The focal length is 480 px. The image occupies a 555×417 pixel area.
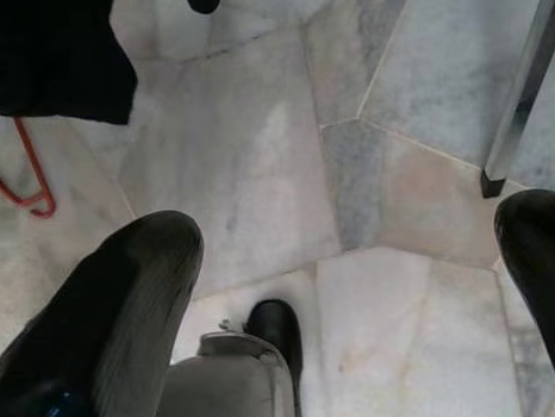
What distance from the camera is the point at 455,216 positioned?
59.3 cm

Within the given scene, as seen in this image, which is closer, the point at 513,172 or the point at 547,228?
the point at 547,228

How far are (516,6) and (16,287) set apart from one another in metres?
0.735

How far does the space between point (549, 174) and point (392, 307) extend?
252mm

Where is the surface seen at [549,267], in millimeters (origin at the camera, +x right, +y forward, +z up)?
(47, 82, -10)

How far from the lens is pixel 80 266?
0.076 m

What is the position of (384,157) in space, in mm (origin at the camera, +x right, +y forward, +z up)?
(134, 606, 64)

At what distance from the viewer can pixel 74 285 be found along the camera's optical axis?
0.068 m

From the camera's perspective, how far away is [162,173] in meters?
0.627

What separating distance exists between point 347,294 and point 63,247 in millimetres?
375

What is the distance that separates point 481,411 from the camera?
0.577 metres

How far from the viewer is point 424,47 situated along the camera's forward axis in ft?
1.999

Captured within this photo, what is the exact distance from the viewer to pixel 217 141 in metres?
0.625

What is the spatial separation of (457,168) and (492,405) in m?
0.297

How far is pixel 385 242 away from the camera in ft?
1.965

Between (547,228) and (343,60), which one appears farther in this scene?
(343,60)

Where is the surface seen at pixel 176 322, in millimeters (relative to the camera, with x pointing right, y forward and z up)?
(-18, 86, -21)

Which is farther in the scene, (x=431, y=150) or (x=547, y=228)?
(x=431, y=150)

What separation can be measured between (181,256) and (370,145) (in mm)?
546

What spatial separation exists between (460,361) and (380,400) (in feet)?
0.363

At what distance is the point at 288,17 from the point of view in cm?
62.9
